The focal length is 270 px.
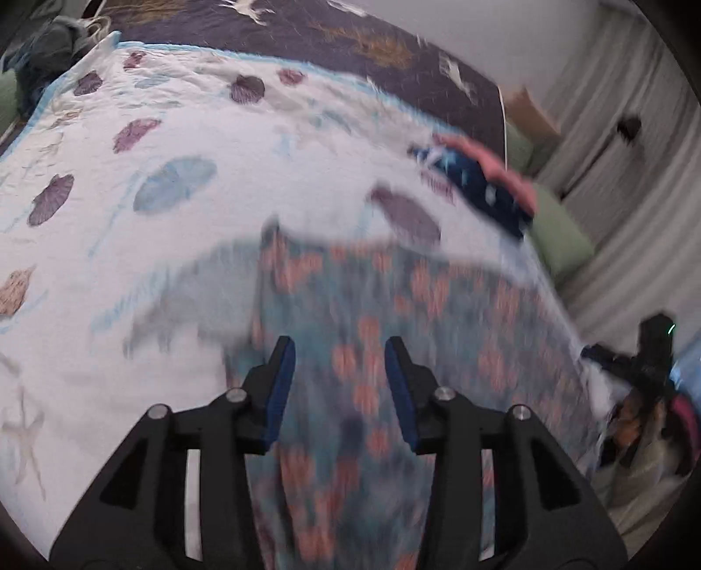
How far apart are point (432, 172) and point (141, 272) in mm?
546

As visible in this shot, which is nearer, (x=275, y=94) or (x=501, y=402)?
(x=501, y=402)

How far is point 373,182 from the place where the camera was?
14.52 inches

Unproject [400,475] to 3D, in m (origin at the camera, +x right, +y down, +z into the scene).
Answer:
(0.039, 0.125, 0.133)

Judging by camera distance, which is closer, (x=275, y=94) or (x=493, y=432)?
(x=493, y=432)

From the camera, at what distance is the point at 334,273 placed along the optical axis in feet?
0.72

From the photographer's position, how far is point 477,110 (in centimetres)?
97.3

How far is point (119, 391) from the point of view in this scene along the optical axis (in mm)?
120

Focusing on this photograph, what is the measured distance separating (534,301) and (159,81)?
1006 millimetres

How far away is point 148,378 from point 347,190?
0.961 ft

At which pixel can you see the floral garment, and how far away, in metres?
[373, 350], 0.186 metres

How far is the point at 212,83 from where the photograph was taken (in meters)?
0.53

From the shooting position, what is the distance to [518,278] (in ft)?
1.24

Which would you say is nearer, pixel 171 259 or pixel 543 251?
pixel 171 259

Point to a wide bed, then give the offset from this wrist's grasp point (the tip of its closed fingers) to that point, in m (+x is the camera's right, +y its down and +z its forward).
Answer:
[184,245], offset (-0.132, -0.062, 0.073)

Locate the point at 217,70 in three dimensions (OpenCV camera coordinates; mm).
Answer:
(-346, -586, 538)

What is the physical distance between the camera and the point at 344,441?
5.44 inches

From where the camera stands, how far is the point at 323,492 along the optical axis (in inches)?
4.48

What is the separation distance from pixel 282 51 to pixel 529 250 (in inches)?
42.58
